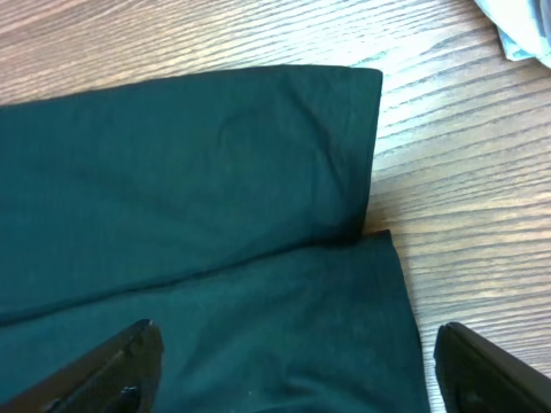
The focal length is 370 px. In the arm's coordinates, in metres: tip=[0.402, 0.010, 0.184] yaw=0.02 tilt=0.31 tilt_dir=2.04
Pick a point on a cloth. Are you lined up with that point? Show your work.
Cloth: pixel (154, 200)
Going straight down, the gripper lands at: (334, 214)
Gap right in the picture ~ -0.149 m
Gap up in the picture ~ 0.007 m
Picture right, in the arm's axes = (cos(yaw), sin(yaw)) = (cos(0.02), sin(0.02)) = (1.000, 0.020)
Picture up, in the arm's axes = (-sin(yaw), cos(yaw)) = (-0.020, 1.000)
Move = gap right * picture right + gap up * picture up = -0.149 * (1.000, 0.020) + 0.007 * (-0.020, 1.000) = (-0.149, 0.004) m
Goal = tip + move = (0.402, 0.010) + (-0.149, 0.004) = (0.253, 0.014) m
Length of the move = sqrt((-0.149)**2 + 0.004**2) = 0.149 m
Lined up (within 0.02 m)? 0.149 >= 0.02, so no
